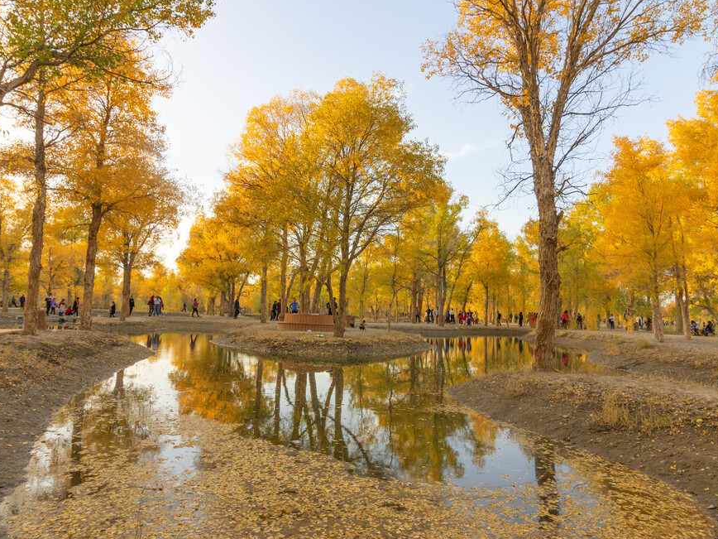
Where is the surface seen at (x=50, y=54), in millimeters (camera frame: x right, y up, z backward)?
(-4477, 3103, -6777)

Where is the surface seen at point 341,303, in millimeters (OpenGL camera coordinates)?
(-820, -1584, -21129)

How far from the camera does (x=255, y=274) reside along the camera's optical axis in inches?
1563

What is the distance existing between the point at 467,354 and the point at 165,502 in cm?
2016

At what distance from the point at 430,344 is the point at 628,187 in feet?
44.9

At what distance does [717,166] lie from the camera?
17209 millimetres

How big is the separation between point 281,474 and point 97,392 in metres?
6.99

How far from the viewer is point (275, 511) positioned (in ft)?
15.5

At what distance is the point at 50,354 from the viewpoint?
12093 mm

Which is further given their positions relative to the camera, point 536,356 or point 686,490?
point 536,356

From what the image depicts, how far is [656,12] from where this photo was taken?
36.1 ft

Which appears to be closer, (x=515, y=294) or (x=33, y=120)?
(x=33, y=120)

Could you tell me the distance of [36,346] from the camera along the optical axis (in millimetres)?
11904

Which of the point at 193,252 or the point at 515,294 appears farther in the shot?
the point at 515,294

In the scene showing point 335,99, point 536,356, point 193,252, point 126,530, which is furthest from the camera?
point 193,252

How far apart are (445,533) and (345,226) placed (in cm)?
1650

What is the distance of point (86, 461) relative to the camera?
5.99m

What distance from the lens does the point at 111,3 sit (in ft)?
24.5

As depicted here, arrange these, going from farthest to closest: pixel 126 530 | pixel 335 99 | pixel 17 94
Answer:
pixel 335 99 > pixel 17 94 > pixel 126 530

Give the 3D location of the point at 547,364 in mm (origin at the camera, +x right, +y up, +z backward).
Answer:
(4809, -2450, -11814)

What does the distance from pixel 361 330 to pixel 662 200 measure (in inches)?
656

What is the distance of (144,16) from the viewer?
7.79 meters

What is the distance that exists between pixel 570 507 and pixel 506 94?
32.6 ft
